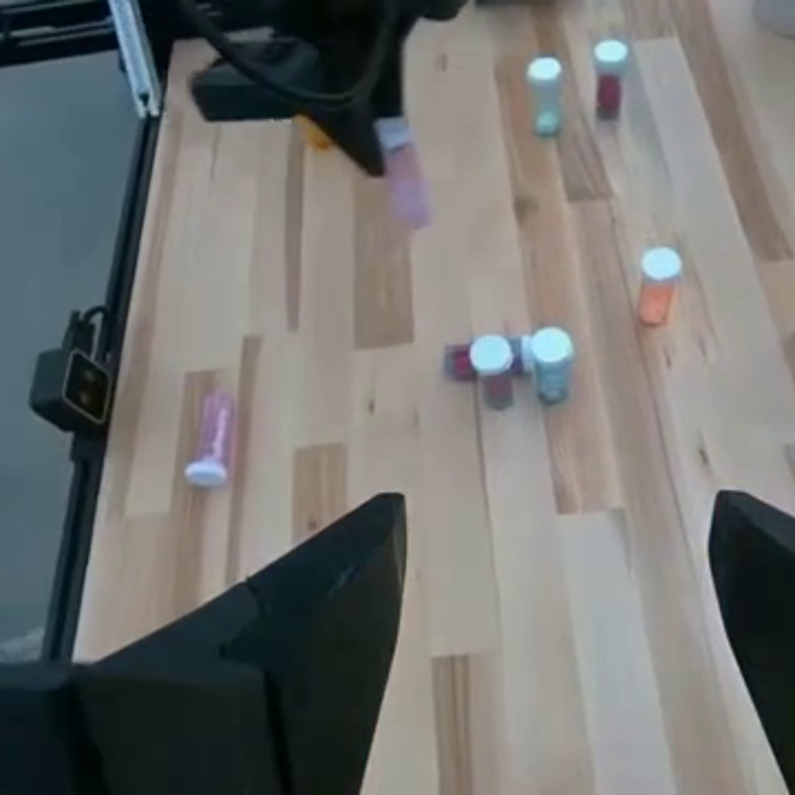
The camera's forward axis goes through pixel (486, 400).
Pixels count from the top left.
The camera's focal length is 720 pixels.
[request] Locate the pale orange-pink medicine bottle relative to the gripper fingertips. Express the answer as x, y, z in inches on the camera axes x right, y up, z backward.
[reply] (4.0, 4.6, -14.6)
